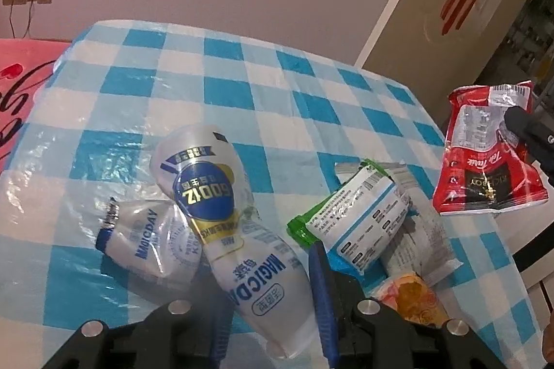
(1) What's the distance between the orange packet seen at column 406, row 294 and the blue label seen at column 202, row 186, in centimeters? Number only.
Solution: 18.5
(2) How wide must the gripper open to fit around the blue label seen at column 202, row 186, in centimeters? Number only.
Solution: 2.0
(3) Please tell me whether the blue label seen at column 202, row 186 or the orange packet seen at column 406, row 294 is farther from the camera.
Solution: orange packet
